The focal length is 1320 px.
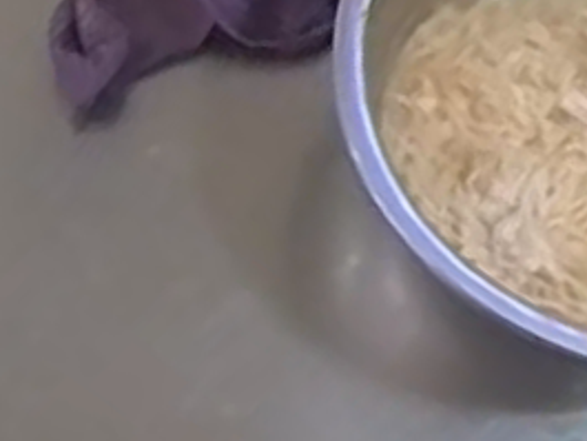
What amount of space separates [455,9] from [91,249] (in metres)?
0.264

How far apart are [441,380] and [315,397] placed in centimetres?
14.7

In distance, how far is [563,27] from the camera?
32.05 inches

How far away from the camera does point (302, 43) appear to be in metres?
0.824

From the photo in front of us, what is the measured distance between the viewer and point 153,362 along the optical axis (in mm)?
729

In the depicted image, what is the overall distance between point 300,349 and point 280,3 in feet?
0.713

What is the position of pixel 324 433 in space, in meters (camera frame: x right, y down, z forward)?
(0.016, 0.114, 0.708)

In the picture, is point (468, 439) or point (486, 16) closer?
point (468, 439)

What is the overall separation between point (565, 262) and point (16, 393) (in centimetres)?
31.3

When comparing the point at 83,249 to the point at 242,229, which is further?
the point at 242,229

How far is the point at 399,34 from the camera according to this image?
2.613ft

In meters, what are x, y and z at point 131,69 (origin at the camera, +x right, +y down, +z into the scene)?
(-0.098, -0.092, 0.801)

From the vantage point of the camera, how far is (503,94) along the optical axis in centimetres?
78.6

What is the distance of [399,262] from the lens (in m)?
0.832

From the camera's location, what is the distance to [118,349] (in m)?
0.733

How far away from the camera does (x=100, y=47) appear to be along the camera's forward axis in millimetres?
802

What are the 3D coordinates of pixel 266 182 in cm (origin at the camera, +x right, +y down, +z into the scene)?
(-1.7, -2.4, 85.3)

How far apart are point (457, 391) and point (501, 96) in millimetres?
190

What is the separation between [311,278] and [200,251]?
12.1 cm

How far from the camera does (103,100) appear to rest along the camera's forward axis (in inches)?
31.17

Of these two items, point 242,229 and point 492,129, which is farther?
point 242,229
